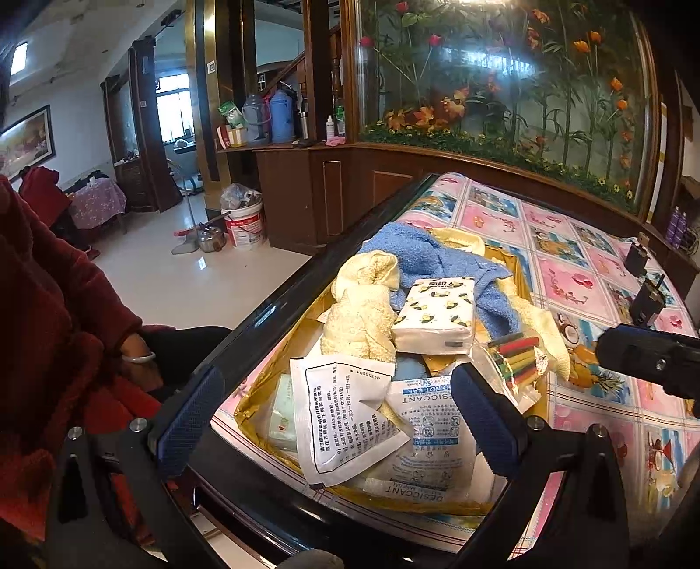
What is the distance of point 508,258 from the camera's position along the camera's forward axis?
276 mm

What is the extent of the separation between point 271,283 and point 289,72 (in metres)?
1.487

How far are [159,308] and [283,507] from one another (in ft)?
5.518

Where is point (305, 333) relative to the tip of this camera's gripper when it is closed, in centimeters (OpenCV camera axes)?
(-2.4, 0.1, 7.9)

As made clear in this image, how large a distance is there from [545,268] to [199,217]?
269.4cm

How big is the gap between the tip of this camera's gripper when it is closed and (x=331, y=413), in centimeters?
3.3

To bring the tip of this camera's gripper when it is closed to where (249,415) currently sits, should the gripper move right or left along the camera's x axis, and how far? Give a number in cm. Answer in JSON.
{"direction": "left", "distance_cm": 5.3}

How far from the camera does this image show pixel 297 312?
0.270 meters

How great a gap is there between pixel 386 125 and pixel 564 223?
111.4 cm

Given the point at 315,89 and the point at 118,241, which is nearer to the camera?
the point at 315,89

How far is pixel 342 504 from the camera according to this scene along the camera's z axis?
12.5cm

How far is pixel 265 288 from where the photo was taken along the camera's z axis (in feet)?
5.009

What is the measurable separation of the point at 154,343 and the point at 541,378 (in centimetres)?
54.3

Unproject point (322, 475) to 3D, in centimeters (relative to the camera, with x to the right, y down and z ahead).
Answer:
(-0.7, 9.5, 11.2)

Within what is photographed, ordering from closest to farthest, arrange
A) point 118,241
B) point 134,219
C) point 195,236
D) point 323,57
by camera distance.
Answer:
point 323,57 → point 195,236 → point 118,241 → point 134,219

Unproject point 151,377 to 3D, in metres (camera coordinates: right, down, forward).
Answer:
(-0.314, 0.153, 0.358)

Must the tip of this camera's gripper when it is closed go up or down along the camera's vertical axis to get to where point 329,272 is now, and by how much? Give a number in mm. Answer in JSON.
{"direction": "up", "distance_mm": 52}

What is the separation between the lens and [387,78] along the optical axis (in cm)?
110.4

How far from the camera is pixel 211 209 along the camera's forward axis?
208.5 cm

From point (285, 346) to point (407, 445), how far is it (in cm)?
10.6

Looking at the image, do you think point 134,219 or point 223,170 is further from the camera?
point 134,219

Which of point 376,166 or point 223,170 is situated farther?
point 223,170

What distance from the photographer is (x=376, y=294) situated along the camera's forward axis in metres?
0.174

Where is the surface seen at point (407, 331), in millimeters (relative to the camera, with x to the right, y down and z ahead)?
(43, 27, 161)

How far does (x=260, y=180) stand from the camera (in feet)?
5.260

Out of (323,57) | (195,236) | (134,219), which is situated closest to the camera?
(323,57)

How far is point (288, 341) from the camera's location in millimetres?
188
